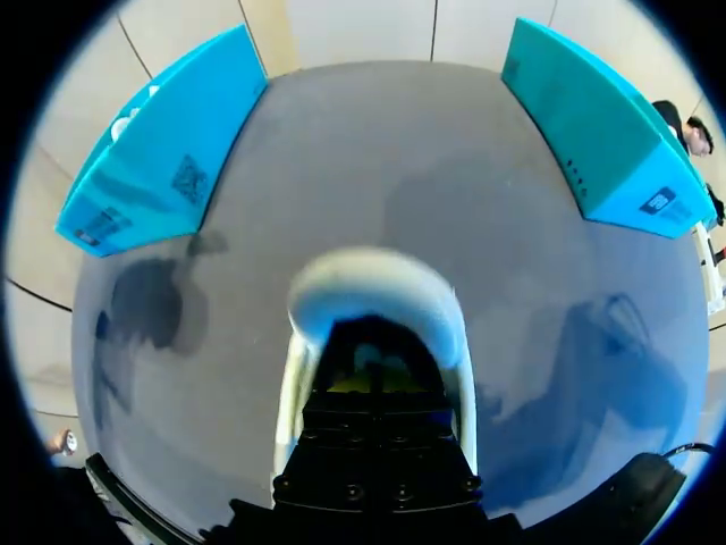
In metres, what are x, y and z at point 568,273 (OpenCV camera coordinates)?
(0.173, -0.006, 0.167)

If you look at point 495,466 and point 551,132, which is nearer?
point 495,466

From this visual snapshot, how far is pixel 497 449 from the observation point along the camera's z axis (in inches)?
5.17

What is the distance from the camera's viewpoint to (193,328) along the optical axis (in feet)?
0.55

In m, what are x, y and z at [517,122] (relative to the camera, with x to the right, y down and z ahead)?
(0.182, -0.206, 0.223)

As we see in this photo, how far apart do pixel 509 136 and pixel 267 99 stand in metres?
0.35

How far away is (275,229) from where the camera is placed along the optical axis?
19.0cm

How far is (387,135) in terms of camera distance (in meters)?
0.21

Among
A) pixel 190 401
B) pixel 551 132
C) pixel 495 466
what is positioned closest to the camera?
pixel 495 466

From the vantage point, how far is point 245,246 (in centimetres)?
18.7

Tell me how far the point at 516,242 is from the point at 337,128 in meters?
0.21

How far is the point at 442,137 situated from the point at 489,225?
0.360 feet

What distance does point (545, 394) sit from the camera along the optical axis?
14.0 centimetres

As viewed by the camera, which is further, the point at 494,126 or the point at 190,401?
the point at 494,126

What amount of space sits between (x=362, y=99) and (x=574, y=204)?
0.28 meters

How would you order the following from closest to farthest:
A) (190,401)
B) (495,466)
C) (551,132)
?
(495,466), (190,401), (551,132)

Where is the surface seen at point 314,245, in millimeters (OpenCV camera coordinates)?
(-50, -26, 183)

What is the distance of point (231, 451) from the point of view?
0.445 feet

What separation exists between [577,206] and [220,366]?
38.4 centimetres

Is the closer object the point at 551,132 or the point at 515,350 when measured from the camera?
the point at 515,350

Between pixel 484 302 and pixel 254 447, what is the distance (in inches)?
8.52

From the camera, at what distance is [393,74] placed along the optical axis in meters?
0.26

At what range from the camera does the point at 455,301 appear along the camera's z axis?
15.7 cm
